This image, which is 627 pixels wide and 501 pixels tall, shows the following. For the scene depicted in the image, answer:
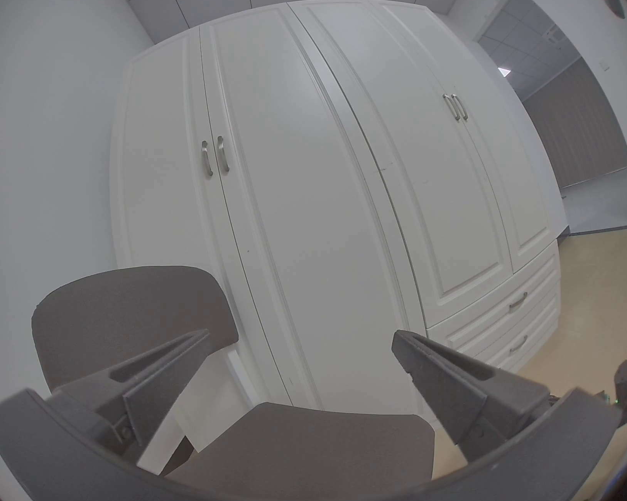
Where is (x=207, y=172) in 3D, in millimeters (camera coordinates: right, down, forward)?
(-275, -201, 453)

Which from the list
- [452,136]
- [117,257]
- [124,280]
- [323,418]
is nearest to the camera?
[124,280]

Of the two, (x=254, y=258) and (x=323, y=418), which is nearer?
(x=323, y=418)

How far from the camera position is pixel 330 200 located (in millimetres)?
472

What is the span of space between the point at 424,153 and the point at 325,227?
0.366 m

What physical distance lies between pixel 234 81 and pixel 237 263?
0.549 metres

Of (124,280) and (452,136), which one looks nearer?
(124,280)

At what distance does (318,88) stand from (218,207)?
17.61 inches

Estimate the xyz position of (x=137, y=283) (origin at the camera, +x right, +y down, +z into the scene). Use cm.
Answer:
(-30.9, 6.4, 27.7)

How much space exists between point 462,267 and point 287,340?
514 millimetres

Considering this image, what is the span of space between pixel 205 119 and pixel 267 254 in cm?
43.3

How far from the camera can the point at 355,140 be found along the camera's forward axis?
47.8cm

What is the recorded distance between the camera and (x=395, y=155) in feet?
1.590

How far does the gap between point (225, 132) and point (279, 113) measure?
158mm

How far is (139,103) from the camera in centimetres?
43.4

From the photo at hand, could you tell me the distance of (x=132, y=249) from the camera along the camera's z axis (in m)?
0.436

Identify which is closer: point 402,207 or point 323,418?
point 323,418

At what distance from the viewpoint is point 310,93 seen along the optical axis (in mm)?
471

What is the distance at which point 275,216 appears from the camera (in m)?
0.464

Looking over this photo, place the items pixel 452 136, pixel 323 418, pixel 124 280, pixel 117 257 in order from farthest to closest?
pixel 452 136, pixel 117 257, pixel 323 418, pixel 124 280

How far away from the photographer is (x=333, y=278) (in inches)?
18.57

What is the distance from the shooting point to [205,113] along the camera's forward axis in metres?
0.451

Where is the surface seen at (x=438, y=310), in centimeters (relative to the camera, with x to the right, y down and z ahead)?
(34.3, 16.8, 48.9)
